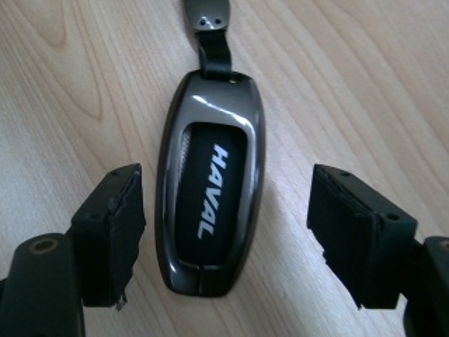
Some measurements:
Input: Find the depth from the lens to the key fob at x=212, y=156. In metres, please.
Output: approximately 0.121 m
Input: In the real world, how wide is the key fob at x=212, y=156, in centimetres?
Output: approximately 4.0 cm
